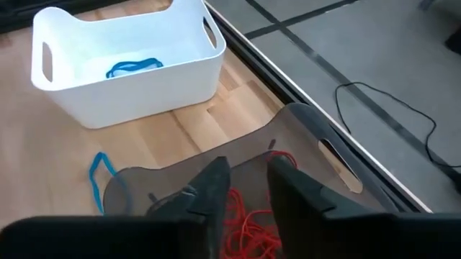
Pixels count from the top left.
Would lining up on the white basket located at (x=144, y=82) mean heading right? Return a boolean. False
Teleop question: on the wrist feed, do I drive up or down to aim at the white basket located at (x=144, y=82)? up
Is the white basket located at (x=144, y=82) beyond where the jaws end up after a 6.9cm advance along their pointing direction? Return a boolean. True
